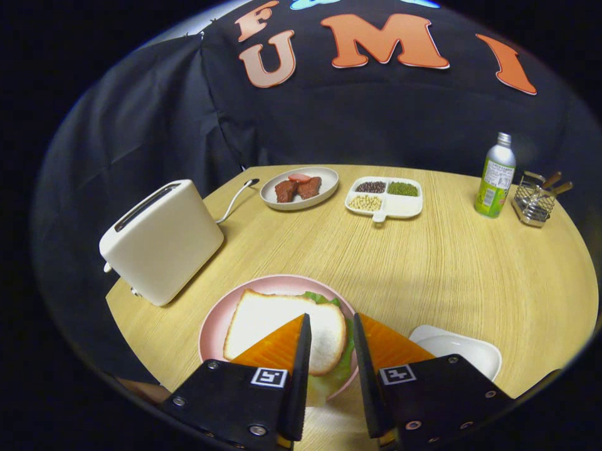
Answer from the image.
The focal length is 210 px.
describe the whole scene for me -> a wooden table is set with a sandwich on a pink plate, a white toaster, a plate of reddish-brown food, a divided dish of small beans or similar bits, and a bottle. dark cloth hangs behind it with big colourful letters on it. two gripper fingers with orange parts and printed markers reach in from the bottom.
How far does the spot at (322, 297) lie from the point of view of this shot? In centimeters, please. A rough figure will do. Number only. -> 23
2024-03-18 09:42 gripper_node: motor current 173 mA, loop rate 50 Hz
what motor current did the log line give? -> 173 mA
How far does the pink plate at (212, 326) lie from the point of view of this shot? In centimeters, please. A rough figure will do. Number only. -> 22
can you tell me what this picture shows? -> a gripper is reaching over a sandwich on a plate, on a wooden table with a toaster, some other food and a bottle.
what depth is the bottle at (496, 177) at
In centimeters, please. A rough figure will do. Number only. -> 22
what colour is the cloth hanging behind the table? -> very dark, black or navy
